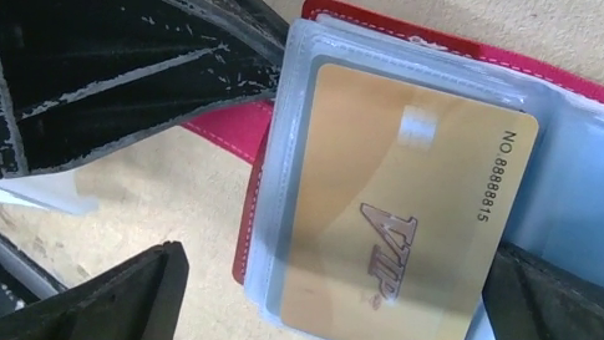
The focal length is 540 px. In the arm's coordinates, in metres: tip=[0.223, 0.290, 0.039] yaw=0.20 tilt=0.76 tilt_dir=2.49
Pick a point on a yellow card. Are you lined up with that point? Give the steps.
Yellow card: pixel (417, 151)
Spot straight below the gripper: (339, 263)
Error right in the picture ≈ 0.021 m
Error up in the picture ≈ 0.033 m
Picture right, in the arm's axes = (cos(yaw), sin(yaw)) = (cos(0.20), sin(0.20)) = (0.980, 0.199)
Picture up, in the arm's axes = (-sin(yaw), cos(yaw)) = (-0.199, 0.980)
Move = error right * picture right + error up * picture up = 0.021 * (0.980, 0.199) + 0.033 * (-0.199, 0.980) = (0.014, 0.037) m
Goal = tip + move = (0.223, 0.290) + (0.014, 0.037) = (0.237, 0.327) m
Length of the move = sqrt(0.014^2 + 0.037^2) = 0.040 m
Lined up (within 0.02 m)? 0.040 >= 0.02, so no
